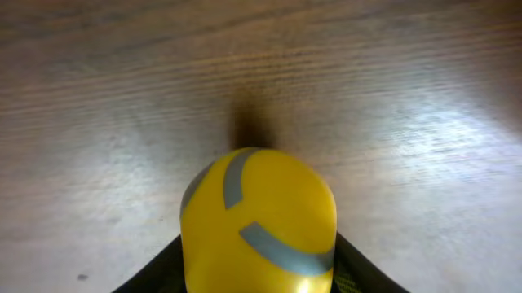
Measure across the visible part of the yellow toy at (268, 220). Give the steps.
Actual span ≈ 4.8 cm
Edges: (180, 220), (335, 220)
Span in the image = 335 − 180 = 155 px
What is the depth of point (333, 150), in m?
0.119
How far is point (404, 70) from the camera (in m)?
0.100
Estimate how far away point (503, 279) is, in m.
0.178
